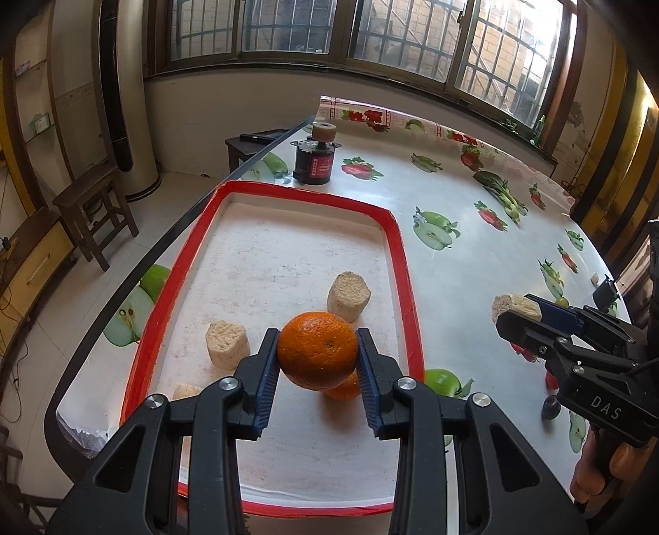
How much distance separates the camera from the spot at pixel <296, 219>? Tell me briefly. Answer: Approximately 293 millimetres.
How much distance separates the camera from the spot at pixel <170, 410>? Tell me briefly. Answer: Approximately 65 millimetres.
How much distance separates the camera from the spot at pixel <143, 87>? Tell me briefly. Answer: Approximately 1078 millimetres.
